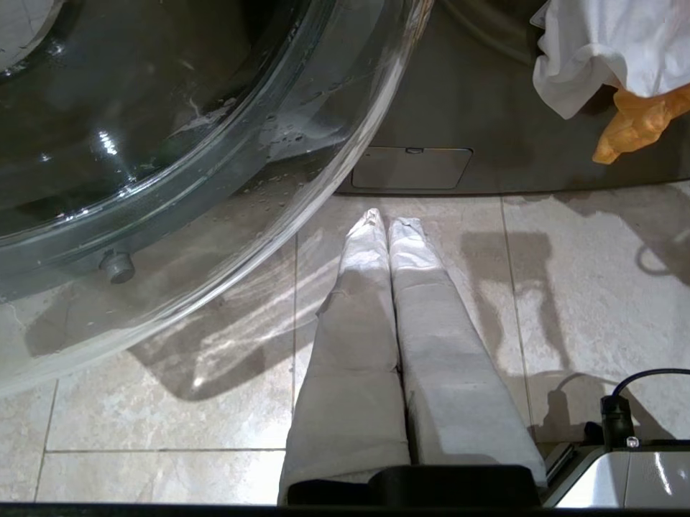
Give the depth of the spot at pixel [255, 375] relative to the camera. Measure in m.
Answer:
0.666
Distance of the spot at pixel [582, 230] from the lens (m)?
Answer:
0.761
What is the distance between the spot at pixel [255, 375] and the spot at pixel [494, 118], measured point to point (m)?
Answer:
0.471
